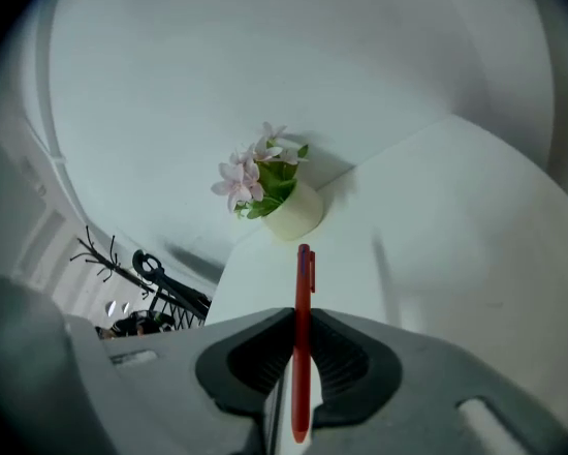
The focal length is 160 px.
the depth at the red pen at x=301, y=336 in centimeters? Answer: around 9.5 centimetres
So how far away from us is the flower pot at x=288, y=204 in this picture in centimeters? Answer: around 27.3 centimetres
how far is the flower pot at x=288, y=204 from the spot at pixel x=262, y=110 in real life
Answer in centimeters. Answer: around 20.1 centimetres
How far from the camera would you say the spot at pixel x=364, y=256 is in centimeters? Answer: around 17.9 centimetres
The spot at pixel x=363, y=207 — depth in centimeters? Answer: around 22.8 centimetres
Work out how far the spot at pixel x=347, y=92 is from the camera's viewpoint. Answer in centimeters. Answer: around 21.1 centimetres
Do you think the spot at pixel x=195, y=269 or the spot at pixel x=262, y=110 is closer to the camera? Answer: the spot at pixel x=262, y=110
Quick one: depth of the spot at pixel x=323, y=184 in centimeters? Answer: around 36.7 centimetres
